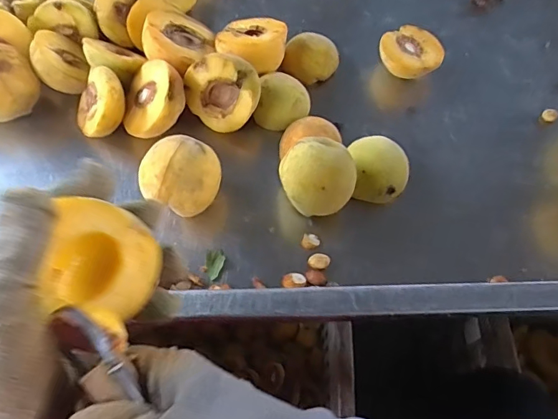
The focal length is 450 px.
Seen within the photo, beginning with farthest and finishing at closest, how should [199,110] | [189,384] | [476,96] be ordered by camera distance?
[476,96] > [199,110] > [189,384]

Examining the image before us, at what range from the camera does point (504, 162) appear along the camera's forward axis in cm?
44.3

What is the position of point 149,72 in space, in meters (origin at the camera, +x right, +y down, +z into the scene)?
(-0.122, -0.130, 0.427)

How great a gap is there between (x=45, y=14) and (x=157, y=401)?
41.8 cm

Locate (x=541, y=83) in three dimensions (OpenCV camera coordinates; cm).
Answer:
(29.1, -14.0, 49.9)

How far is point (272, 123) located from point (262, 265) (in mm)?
147

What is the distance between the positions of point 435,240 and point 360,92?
0.182 m

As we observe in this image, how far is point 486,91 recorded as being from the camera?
49.3 cm

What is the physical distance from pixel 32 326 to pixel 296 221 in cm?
24.6

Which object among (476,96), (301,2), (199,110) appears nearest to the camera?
(199,110)

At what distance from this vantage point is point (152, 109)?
0.410 meters

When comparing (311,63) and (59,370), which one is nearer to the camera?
(59,370)

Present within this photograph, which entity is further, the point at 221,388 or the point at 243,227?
the point at 243,227

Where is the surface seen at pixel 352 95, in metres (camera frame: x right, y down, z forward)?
(0.079, -0.122, 0.485)

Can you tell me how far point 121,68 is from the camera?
43.6 cm

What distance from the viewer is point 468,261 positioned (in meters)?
0.396

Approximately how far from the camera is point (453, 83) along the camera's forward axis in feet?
1.633

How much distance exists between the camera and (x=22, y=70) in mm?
418

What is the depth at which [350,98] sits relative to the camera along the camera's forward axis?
1.586 ft

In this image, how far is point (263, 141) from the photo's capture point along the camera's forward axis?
449 mm

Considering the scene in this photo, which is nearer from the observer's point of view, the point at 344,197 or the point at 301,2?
the point at 344,197

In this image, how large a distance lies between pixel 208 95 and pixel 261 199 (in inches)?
4.51

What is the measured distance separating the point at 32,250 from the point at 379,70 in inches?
16.18
